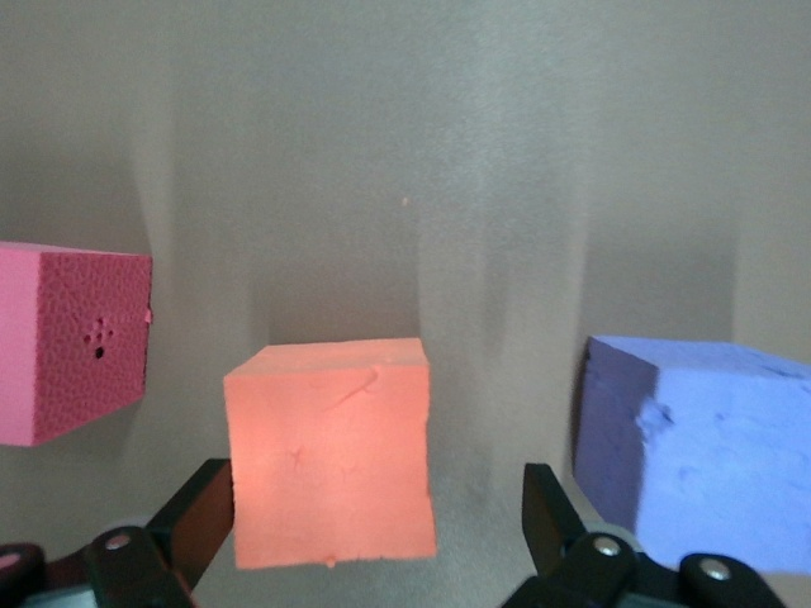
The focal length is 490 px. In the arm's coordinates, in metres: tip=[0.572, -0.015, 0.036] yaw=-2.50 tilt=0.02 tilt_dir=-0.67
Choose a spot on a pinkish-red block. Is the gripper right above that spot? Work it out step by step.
Pinkish-red block: at (74, 304)
Where the gripper would land: (378, 495)
Offset right in the image ≈ -0.098 m
Offset up in the image ≈ 0.066 m
Image right, in the arm's axes = (cos(yaw), sin(yaw)) = (cos(-2.50), sin(-2.50)) = (-0.801, -0.598)
Image up, in the arm's axes = (-sin(yaw), cos(yaw)) = (0.598, -0.801)
Move = offset right × image right + offset up × image up = -0.098 × (-0.801, -0.598) + 0.066 × (0.598, -0.801) = (0.118, 0.006) m
Goal = tip + move = (0.572, -0.015) + (0.118, 0.006) = (0.690, -0.009) m
Length of the move = √(0.118² + 0.006²) = 0.118 m
Lined up (within 0.02 m)? 0.118 ≥ 0.02, so no
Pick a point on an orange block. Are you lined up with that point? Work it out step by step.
Orange block: at (327, 418)
Where the gripper would land: (378, 495)
Offset right in the image ≈ -0.012 m
Offset up in the image ≈ 0.033 m
Image right, in the arm's axes = (cos(yaw), sin(yaw)) = (cos(-2.50), sin(-2.50)) = (-0.801, -0.598)
Image up, in the arm's axes = (-sin(yaw), cos(yaw)) = (0.598, -0.801)
Move = offset right × image right + offset up × image up = -0.012 × (-0.801, -0.598) + 0.033 × (0.598, -0.801) = (0.029, -0.019) m
Goal = tip + move = (0.572, -0.015) + (0.029, -0.019) = (0.601, -0.034) m
Length of the move = √(0.029² + (-0.019)²) = 0.035 m
Lined up (within 0.02 m)? 0.035 ≥ 0.02, so no
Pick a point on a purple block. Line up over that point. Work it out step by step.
Purple block: at (693, 456)
Where the gripper would land: (378, 495)
Offset right in the image ≈ 0.096 m
Offset up in the image ≈ 0.018 m
Image right, in the arm's axes = (cos(yaw), sin(yaw)) = (cos(-2.50), sin(-2.50)) = (-0.801, -0.598)
Image up, in the arm's axes = (-sin(yaw), cos(yaw)) = (0.598, -0.801)
Move = offset right × image right + offset up × image up = 0.096 × (-0.801, -0.598) + 0.018 × (0.598, -0.801) = (-0.066, -0.072) m
Goal = tip + move = (0.572, -0.015) + (-0.066, -0.072) = (0.506, -0.087) m
Length of the move = √((-0.066)² + (-0.072)²) = 0.098 m
Lined up to begin with (within 0.02 m)? 0.098 ≥ 0.02, so no
